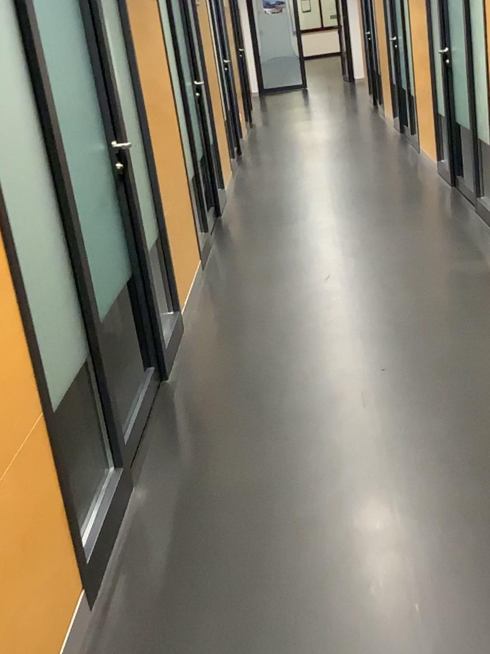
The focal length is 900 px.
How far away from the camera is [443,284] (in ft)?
14.7

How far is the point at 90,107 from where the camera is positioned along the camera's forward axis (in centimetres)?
337

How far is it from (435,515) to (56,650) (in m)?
1.08

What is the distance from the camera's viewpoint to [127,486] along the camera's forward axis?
2.97 meters

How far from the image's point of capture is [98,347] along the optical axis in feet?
12.1

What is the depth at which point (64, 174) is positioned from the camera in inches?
105

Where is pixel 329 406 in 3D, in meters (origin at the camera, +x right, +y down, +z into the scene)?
(0.32, 0.30, 3.34)

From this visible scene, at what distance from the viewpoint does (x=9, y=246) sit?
214cm

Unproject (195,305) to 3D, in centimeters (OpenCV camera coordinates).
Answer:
(-26, -12, 476)

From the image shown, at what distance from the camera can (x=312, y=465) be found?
9.64ft

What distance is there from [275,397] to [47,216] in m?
1.30

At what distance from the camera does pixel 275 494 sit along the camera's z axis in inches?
110

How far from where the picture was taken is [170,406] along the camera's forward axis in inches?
140

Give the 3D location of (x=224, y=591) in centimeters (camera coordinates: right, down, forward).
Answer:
(-5, 69, 238)
